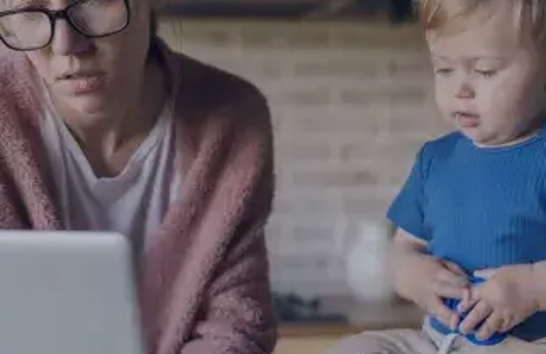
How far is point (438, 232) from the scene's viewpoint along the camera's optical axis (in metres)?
1.35

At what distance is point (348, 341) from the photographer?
53.0 inches

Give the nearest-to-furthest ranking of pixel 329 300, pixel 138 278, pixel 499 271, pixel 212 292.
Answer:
pixel 138 278
pixel 499 271
pixel 212 292
pixel 329 300

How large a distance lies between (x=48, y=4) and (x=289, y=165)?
91.7 inches

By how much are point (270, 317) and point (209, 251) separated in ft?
0.34

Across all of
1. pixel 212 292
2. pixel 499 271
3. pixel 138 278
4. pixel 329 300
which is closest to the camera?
pixel 138 278

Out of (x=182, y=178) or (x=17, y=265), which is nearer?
(x=17, y=265)

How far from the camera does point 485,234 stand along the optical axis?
51.1 inches

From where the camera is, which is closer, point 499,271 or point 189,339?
point 499,271

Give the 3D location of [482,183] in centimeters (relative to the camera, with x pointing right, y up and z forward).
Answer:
(21, -1, 132)

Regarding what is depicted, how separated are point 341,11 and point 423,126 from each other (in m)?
0.41

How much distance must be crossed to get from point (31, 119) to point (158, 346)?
0.29 m

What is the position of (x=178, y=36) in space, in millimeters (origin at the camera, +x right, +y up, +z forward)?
(-249, 373, 3498)

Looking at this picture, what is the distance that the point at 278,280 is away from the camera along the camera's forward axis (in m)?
3.58

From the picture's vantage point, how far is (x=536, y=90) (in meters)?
1.32

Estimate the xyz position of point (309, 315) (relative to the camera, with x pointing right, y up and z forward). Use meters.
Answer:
(0.09, -0.34, 3.21)

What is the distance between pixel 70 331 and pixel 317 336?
89.6 inches

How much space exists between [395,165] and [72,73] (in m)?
2.39

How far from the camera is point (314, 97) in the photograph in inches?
143

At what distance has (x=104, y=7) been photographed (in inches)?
52.8

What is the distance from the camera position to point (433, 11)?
133cm

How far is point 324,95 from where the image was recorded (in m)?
3.64
